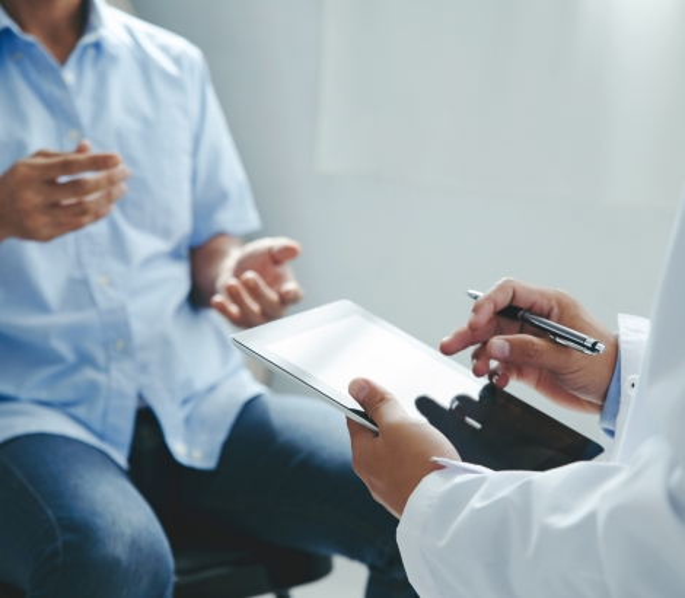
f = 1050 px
Q1. Depth to the shirt sleeve at 217,172, please. Report lengths in cm. Digits only.
A1. 135.7

Q2. In the real world, how wide is the black pen at 550,328? Report lengths in cm. Digits only.
A2. 1.1

Q3. I'd like the distance from the camera to the black pen at 550,328. Report lengths in cm. Digits only.
A3. 95.5

Q4. Determine the length of the black pen at 550,328. Report lengths in cm. Digits only.
A4. 13.2

